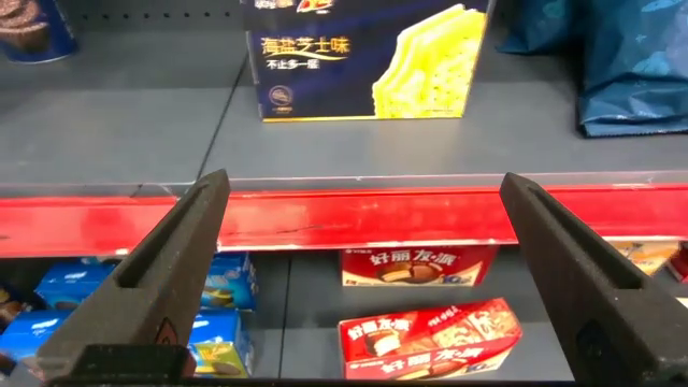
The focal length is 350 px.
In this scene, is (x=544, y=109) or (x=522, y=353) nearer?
(x=544, y=109)

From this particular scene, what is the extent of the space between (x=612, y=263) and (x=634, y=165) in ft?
0.70

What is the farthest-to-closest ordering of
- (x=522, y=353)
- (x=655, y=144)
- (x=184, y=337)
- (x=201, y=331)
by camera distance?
1. (x=522, y=353)
2. (x=201, y=331)
3. (x=655, y=144)
4. (x=184, y=337)

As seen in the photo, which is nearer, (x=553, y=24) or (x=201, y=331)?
(x=553, y=24)

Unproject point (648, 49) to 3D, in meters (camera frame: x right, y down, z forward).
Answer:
(0.217, -0.102, 0.248)

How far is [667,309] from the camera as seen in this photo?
7.0 cm

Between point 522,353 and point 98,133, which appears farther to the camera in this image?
point 522,353

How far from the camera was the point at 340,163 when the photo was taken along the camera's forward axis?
0.810ft

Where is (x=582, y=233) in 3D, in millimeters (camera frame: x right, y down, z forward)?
(62, 11, 90)

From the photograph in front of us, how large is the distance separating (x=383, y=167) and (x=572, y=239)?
0.16 m

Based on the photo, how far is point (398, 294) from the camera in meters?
0.63

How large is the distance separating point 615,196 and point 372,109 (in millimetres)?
181

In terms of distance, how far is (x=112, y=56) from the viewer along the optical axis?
0.38 metres

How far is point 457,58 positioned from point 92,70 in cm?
35.6

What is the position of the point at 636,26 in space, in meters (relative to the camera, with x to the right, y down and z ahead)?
(0.213, -0.121, 0.253)

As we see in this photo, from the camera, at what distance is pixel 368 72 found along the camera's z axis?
0.856ft

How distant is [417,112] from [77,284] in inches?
20.75

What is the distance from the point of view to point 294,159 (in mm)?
250

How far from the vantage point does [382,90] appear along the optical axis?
0.27m

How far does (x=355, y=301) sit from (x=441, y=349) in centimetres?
19.4

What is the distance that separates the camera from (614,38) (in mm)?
266

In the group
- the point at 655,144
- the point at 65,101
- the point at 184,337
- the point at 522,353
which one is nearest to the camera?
the point at 184,337

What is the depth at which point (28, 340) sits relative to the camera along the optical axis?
1.415ft
